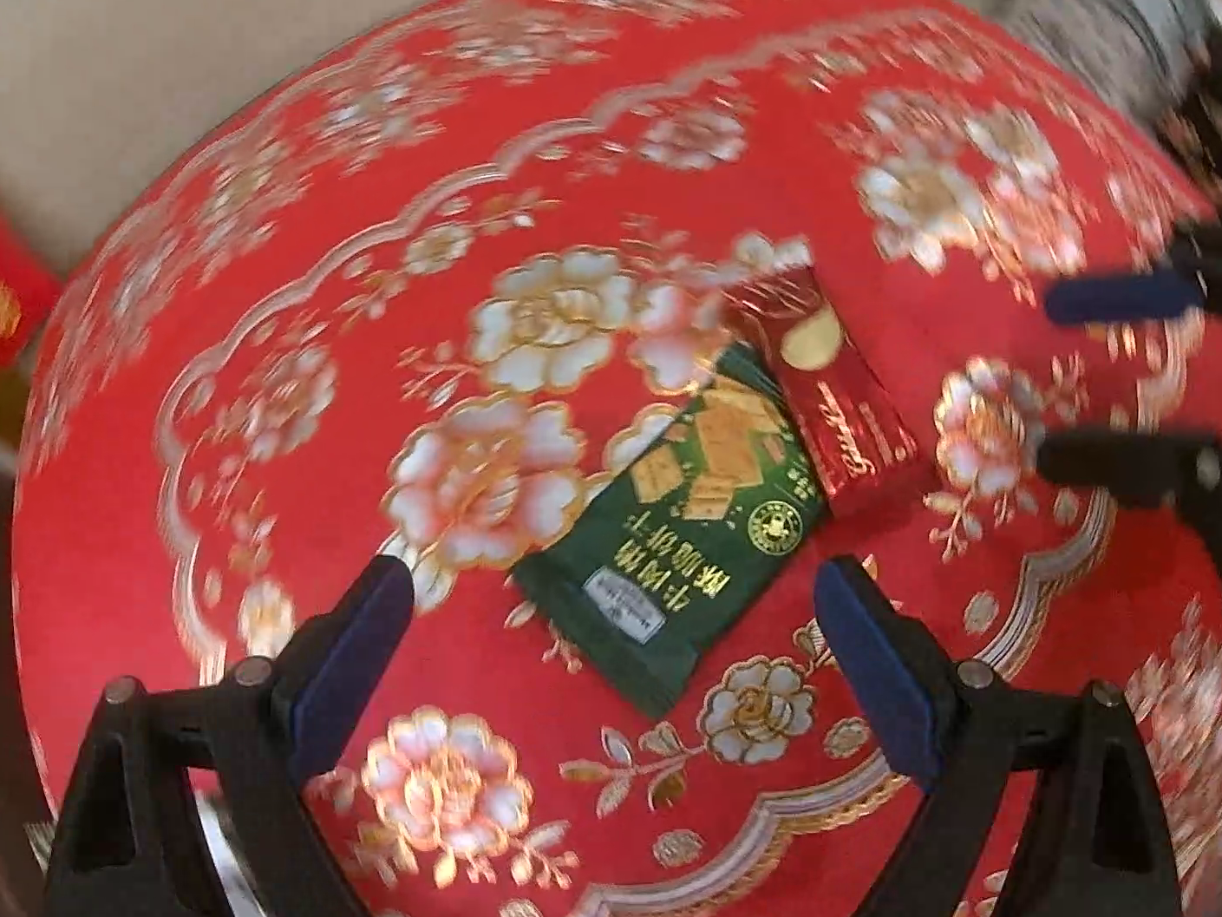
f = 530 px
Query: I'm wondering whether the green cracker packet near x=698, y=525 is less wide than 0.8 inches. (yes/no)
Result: No.
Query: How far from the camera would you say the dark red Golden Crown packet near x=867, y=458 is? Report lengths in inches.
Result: About 5.0 inches.
